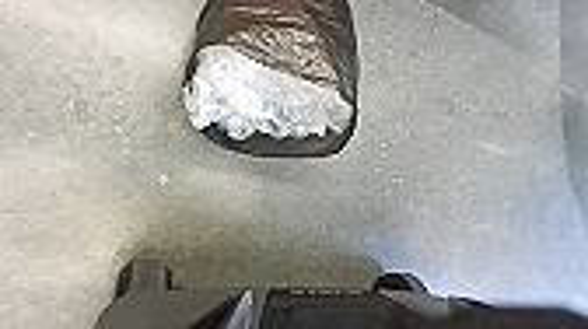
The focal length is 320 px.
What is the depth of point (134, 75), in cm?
57.3
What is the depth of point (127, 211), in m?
0.573
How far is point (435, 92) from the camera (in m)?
0.933
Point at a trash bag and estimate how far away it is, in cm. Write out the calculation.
Position in the image: (271, 82)
Edges: (187, 78), (355, 78)
Span in pixels = 355 - 187 = 168 px
True span ≈ 23.7 cm
Distance from the camera = focal length * true span / span in pixels = 320 * 23.7 / 168 = 45.1 cm
